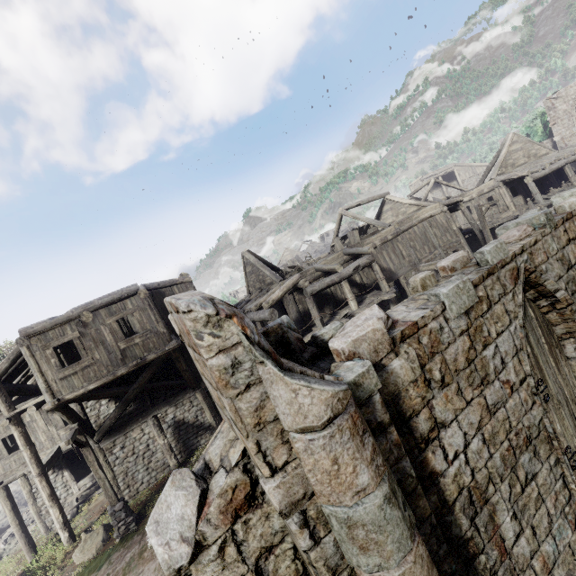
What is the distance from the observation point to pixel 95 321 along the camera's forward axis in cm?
1192

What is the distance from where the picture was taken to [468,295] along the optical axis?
396cm

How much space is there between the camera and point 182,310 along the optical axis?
2084 mm

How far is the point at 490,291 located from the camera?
14.0 feet

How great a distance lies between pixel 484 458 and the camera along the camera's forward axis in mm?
3795

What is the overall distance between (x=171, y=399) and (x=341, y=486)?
47.1 feet

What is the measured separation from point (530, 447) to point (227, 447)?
4496 millimetres

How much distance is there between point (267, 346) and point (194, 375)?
14330 mm

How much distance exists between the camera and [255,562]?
242 cm

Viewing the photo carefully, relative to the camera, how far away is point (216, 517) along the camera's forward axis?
7.60 feet

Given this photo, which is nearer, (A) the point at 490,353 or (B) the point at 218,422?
(A) the point at 490,353

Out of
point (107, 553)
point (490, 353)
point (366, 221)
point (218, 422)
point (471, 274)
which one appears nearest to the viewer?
point (490, 353)

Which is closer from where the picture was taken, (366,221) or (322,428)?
(322,428)

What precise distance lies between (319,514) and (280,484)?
48cm

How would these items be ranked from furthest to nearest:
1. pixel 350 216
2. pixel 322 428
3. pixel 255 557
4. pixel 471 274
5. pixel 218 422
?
pixel 350 216, pixel 218 422, pixel 471 274, pixel 255 557, pixel 322 428

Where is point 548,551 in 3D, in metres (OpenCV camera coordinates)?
(3.76, 3.80, 4.16)

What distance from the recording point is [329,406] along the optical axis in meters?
2.17

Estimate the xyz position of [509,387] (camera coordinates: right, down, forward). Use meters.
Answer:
(3.20, 1.44, 4.16)

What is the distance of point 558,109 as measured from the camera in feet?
110

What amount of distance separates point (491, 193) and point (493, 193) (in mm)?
164

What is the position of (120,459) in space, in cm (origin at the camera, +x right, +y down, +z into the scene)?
(-784, 800, 1345)

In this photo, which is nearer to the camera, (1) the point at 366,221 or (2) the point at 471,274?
(2) the point at 471,274

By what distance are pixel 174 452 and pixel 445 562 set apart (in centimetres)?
1448
